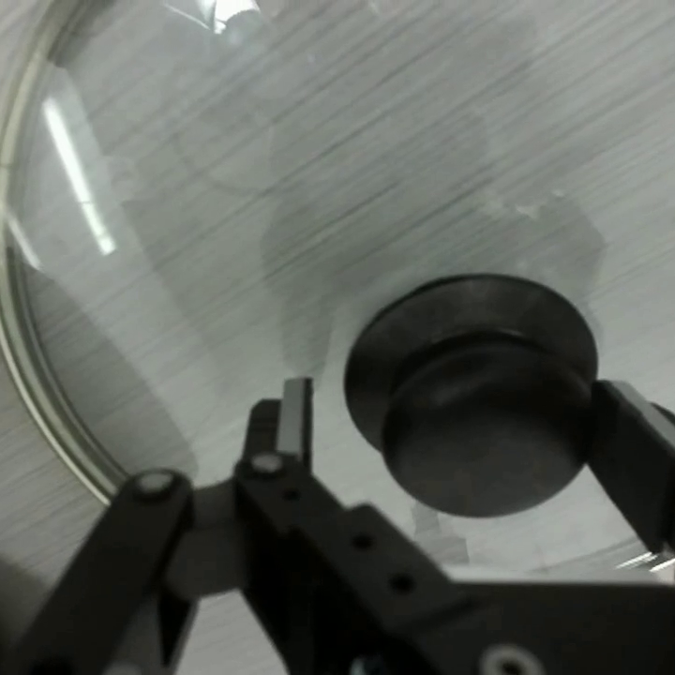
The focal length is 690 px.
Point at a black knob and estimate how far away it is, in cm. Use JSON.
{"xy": [473, 357], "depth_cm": 16.0}
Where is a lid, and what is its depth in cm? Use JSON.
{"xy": [277, 157], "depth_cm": 17.1}
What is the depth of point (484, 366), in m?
0.159
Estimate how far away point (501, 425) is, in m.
0.162
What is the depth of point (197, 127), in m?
0.166
